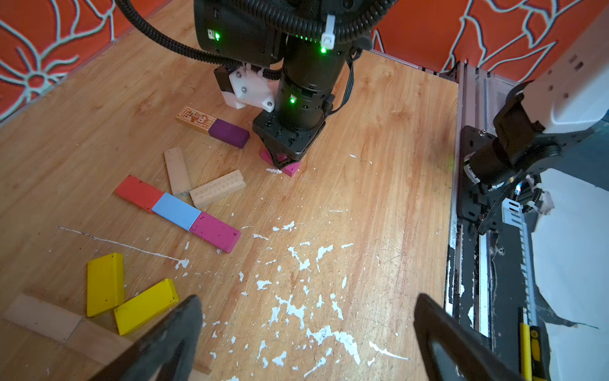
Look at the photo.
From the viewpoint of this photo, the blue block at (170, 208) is 29.2 centimetres away.
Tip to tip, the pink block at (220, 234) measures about 6.3 centimetres.
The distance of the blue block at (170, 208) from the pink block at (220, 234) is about 8.0 centimetres.
